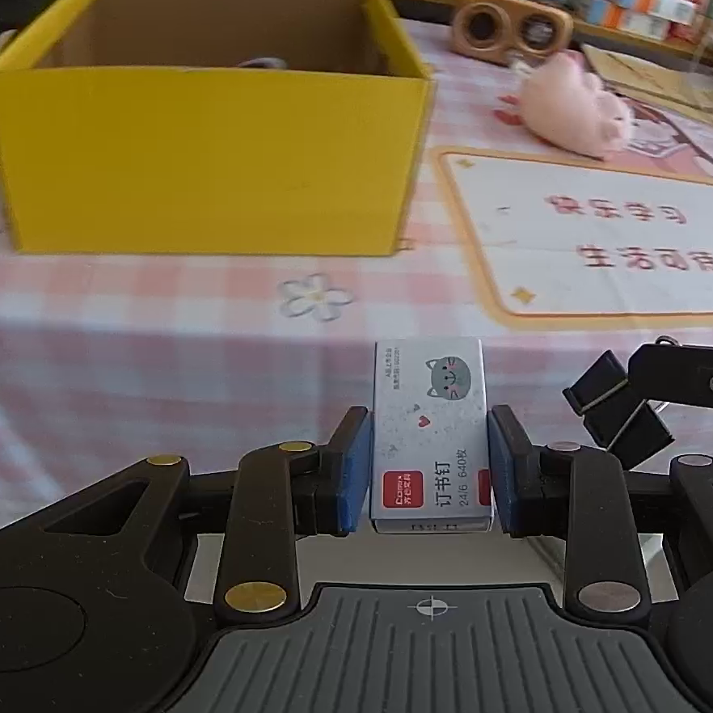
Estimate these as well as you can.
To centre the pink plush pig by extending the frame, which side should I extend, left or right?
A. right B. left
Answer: A. right
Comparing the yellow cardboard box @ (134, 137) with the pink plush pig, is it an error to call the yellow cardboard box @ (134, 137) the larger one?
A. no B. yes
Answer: A. no
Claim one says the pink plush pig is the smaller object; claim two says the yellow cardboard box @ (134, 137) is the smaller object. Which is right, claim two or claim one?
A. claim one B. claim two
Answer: A. claim one
